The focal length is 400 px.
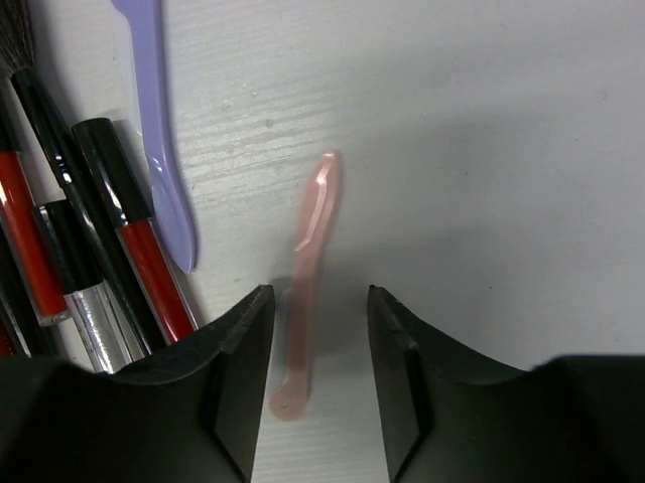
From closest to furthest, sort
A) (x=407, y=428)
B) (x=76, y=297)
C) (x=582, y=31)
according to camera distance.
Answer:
(x=407, y=428) → (x=582, y=31) → (x=76, y=297)

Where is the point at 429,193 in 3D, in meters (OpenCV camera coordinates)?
(0.039, -0.016, 0.140)

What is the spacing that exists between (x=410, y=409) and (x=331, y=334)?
74mm

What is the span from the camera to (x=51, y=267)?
5.87 inches

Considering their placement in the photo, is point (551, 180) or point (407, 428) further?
point (551, 180)

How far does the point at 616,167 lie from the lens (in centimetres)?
13.4

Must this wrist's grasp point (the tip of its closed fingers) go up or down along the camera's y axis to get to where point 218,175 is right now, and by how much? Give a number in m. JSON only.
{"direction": "up", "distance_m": 0.044}

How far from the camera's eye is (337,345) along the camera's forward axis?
0.500 ft

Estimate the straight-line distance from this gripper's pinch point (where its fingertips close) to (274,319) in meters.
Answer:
0.020

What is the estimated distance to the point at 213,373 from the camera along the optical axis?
0.244ft

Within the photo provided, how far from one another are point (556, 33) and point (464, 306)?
97mm

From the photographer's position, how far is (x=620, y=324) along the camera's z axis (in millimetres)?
143

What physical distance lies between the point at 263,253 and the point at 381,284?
45 millimetres

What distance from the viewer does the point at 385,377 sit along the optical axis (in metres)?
0.112

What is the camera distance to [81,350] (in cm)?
16.2

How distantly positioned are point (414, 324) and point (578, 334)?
3.33 inches

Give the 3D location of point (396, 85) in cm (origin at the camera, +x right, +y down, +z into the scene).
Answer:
(2.6, -5.2, 13.4)

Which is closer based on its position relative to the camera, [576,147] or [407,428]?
[407,428]

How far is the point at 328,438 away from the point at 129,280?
0.100 m

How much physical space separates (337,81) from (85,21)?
3.57 inches

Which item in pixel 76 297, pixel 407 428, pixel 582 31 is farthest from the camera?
pixel 76 297

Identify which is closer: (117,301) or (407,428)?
(407,428)

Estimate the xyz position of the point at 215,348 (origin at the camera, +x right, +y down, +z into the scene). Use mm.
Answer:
(-23, 24, 86)

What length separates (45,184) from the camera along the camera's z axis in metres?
0.147

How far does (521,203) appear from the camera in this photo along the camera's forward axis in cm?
13.8

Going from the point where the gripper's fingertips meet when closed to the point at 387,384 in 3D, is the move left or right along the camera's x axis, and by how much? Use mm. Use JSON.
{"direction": "right", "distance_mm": 19}

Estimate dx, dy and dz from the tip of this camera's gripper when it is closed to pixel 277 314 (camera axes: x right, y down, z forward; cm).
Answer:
(-1.6, 0.8, 0.3)
